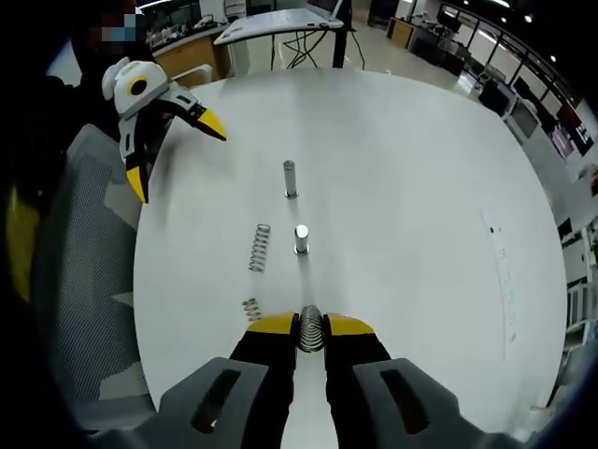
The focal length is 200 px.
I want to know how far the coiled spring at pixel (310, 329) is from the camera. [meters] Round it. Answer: 0.11 m
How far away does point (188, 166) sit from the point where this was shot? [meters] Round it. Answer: 0.26 m
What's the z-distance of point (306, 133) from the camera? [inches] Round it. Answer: 11 in
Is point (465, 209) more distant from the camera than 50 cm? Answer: no
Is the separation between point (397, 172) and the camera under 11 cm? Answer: no
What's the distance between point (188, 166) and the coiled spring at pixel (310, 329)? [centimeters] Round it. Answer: 29 cm
